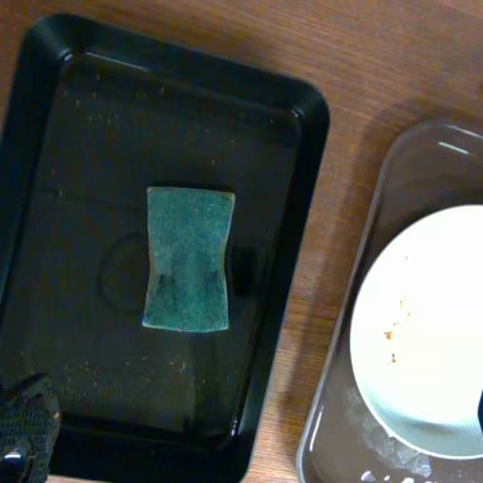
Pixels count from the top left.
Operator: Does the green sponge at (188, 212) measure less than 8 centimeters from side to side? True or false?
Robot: True
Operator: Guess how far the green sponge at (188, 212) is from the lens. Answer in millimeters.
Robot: 277
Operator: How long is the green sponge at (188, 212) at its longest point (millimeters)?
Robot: 90
